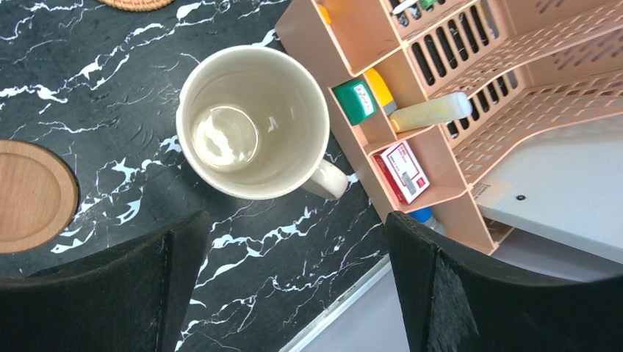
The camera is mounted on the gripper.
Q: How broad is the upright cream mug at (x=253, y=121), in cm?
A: I'd estimate 9.3 centimetres.
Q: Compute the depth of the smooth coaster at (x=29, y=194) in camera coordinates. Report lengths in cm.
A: Somewhere near 25.4 centimetres.
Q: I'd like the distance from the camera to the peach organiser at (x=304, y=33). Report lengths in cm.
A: Roughly 28.9 centimetres from the viewpoint.
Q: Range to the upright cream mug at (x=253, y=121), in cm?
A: About 31.4 centimetres.
